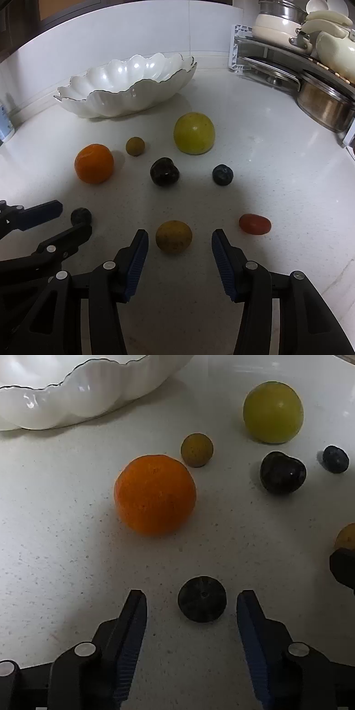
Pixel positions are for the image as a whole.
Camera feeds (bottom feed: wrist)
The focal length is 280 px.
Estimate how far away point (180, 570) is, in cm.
14.6
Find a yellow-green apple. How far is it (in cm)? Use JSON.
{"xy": [272, 413], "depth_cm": 18.2}
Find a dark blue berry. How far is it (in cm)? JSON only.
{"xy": [335, 459], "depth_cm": 18.4}
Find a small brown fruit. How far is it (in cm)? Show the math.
Location: (197, 449)
Edge pixels: (197, 433), (197, 468)
Apparent size = 468 − 433 = 35 px
True size ≈ 2.4 cm
Distance from the camera = focal length × true size ÷ apparent size = 280 × 2.4 ÷ 35 = 19.2 cm
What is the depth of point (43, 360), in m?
0.296
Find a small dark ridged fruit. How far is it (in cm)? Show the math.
Location: (202, 598)
Edge pixels: (177, 599), (226, 599)
Apparent size = 226 − 177 = 49 px
True size ≈ 2.3 cm
Distance from the camera = focal length × true size ÷ apparent size = 280 × 2.3 ÷ 49 = 13.1 cm
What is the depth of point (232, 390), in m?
0.260
